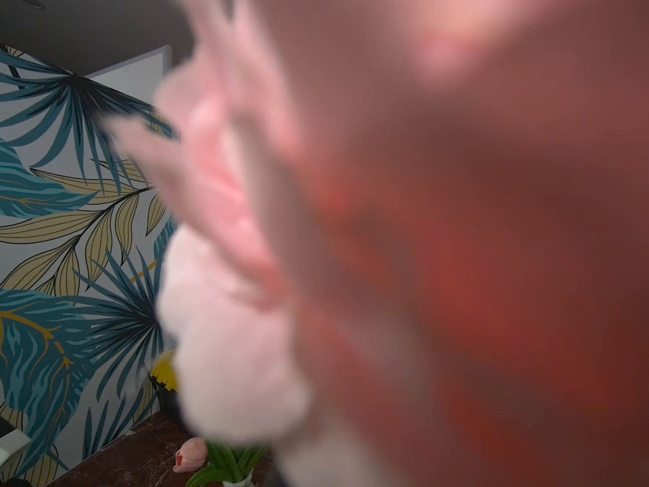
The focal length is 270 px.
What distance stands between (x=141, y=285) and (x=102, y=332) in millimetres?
155

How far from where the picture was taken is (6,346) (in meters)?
0.597

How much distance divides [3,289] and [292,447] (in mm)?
880

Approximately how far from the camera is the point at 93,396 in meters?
0.767

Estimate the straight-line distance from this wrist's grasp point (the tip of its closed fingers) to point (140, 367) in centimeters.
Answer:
105.1

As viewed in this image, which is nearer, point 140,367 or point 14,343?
point 14,343

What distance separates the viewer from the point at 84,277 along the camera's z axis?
2.384 ft

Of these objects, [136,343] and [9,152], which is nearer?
[9,152]

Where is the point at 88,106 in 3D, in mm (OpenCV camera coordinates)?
(-629, -340, 704)

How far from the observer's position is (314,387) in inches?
2.61

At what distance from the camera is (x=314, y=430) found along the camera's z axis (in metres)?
0.061

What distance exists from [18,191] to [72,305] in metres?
0.286

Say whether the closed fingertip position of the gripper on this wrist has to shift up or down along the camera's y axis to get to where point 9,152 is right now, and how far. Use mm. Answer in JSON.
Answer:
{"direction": "up", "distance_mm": 236}

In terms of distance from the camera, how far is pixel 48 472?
68.4 cm

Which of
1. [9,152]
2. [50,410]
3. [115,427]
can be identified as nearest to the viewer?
[9,152]

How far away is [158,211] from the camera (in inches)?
35.80

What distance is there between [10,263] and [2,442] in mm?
538

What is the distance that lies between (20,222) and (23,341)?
260 mm

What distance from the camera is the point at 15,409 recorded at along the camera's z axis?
2.036 ft

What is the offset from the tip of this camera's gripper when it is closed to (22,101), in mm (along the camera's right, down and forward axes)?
(-678, -347, 494)

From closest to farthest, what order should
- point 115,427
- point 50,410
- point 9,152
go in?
point 9,152 → point 50,410 → point 115,427

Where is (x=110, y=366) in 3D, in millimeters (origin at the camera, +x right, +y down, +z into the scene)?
(-641, 342, 802)

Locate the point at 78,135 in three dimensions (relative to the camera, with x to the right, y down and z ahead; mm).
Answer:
(-642, -261, 688)

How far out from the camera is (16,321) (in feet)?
2.001

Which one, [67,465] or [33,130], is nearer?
[33,130]

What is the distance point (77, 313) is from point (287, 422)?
0.935 m
